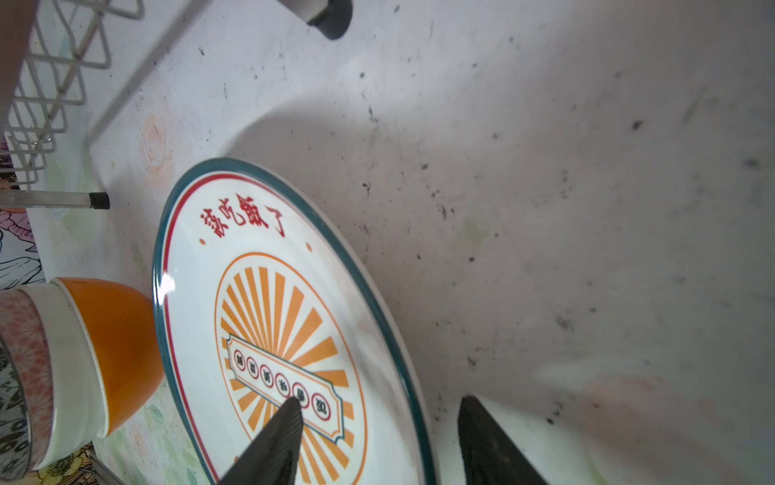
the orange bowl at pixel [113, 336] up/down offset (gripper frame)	down 3.9 cm
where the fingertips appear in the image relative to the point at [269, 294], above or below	below
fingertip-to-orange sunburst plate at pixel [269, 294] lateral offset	left 5.4 cm
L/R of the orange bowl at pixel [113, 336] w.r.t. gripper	left
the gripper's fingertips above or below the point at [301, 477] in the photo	above
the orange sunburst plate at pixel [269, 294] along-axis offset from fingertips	5.3 cm
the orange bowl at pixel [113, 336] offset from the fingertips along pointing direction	8.1 cm
